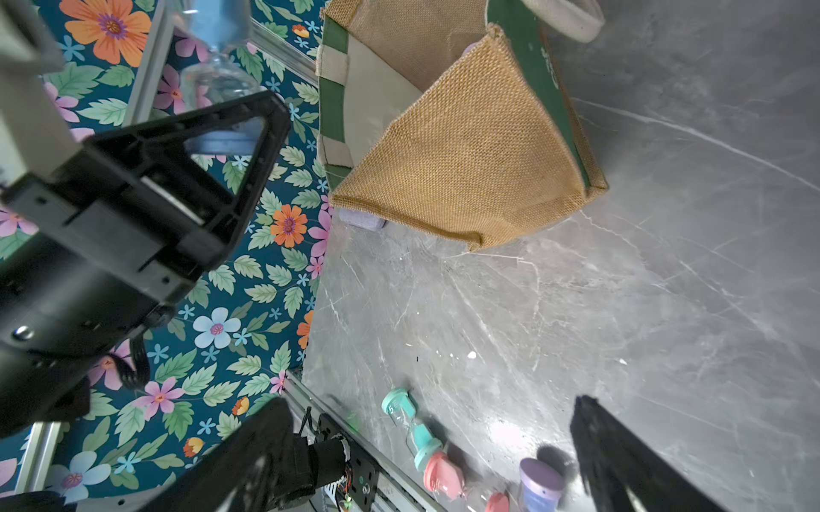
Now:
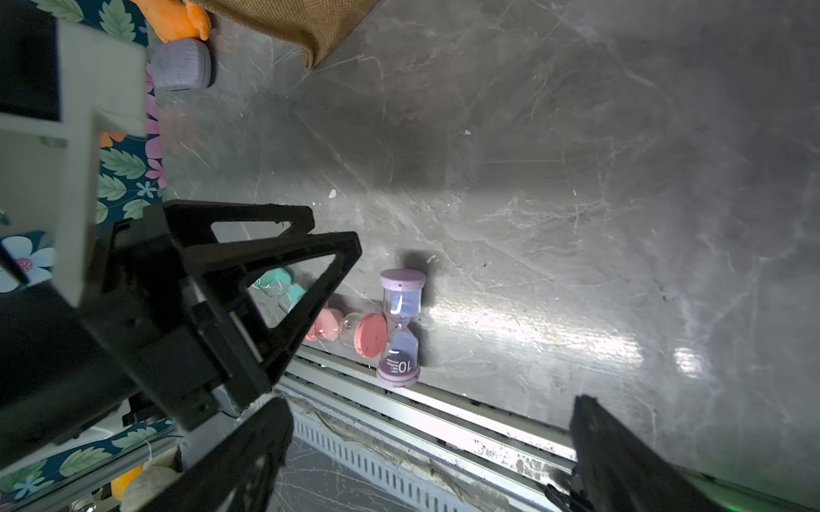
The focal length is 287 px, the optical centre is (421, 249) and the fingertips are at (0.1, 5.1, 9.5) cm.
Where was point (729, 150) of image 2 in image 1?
out of view
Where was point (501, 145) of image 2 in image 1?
[660, 389]
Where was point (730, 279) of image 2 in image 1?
out of view
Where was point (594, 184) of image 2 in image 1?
[777, 475]
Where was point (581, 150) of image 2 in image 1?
[759, 433]
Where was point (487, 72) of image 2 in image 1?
[648, 319]
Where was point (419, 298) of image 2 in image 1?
[555, 505]
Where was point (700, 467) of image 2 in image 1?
out of view
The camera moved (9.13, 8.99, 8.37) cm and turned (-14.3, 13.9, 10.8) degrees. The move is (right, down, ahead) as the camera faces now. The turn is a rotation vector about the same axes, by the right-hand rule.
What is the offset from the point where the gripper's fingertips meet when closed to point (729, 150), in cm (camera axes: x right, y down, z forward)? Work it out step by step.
In image 1: out of view, so can't triangulate
Depth ≈ 17.1 cm
Right of the camera ≈ 18.4 cm
Down from the camera ≈ -5.5 cm
From the fingertips = (right, down, depth) - fingertips = (18.4, -5.5, 17.1) - (0.1, 5.1, 9.5) = (18.3, -10.6, 7.6) cm
Between the fingers? no
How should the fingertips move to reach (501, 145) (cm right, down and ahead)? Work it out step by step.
In image 1: (660, 389)
Lens distortion: small, but non-square pixels can throw off triangulation
Depth ≈ 23.9 cm
Right of the camera ≈ 6.6 cm
Down from the camera ≈ -8.1 cm
From the fingertips = (right, down, depth) - fingertips = (6.6, -8.1, 23.9) - (0.1, 5.1, 9.5) = (6.5, -13.2, 14.4) cm
Between the fingers? no
